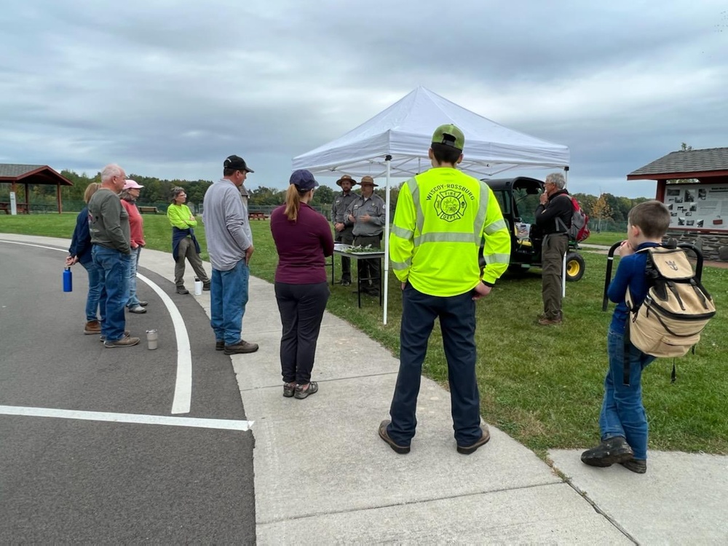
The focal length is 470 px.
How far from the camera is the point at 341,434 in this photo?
3.44m

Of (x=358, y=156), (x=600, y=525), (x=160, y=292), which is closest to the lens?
(x=600, y=525)

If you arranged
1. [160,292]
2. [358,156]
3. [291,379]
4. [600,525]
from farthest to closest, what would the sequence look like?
[160,292]
[358,156]
[291,379]
[600,525]

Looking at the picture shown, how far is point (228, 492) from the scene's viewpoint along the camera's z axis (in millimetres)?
2746

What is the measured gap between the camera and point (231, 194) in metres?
4.90

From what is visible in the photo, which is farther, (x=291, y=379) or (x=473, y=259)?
(x=291, y=379)

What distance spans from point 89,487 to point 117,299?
3043mm

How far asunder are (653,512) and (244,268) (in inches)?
163

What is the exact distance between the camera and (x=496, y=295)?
8914mm

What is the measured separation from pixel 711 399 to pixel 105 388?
5.39 meters

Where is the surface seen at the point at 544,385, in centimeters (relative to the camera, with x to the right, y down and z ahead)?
(167, 104, 433)

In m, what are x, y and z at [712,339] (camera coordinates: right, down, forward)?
(4.42, 0.85, 5.96)

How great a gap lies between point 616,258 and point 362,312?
10.9 m

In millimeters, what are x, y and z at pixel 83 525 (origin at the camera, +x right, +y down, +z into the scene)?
(-1473, 1324, 2465)

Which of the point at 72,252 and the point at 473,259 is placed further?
the point at 72,252

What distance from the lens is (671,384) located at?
436cm

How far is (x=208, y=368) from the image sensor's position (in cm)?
488

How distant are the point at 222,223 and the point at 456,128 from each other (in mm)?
2888

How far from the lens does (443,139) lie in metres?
3.00

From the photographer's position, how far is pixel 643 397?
4.05 meters

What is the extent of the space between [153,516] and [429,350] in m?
3.38

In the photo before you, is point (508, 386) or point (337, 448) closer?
point (337, 448)

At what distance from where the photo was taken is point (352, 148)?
7195 mm
